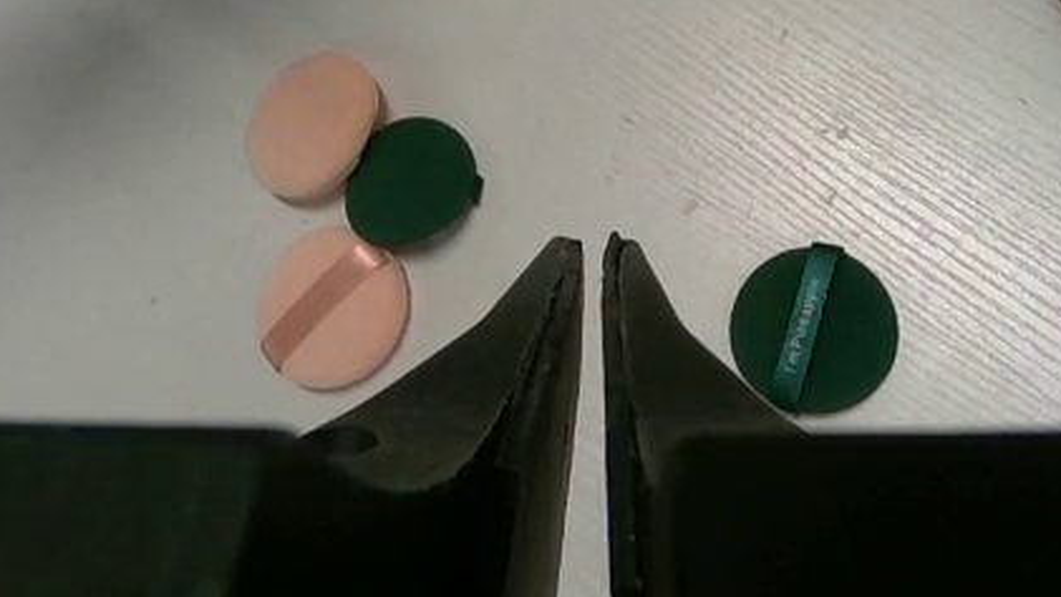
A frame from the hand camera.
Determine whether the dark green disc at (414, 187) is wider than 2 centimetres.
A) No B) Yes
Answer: B
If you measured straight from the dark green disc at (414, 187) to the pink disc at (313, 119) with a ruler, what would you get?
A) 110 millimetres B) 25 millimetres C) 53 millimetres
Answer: C
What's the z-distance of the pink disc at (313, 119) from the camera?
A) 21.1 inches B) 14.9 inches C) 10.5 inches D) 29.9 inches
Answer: B
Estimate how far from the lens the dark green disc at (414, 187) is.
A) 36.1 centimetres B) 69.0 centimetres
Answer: A
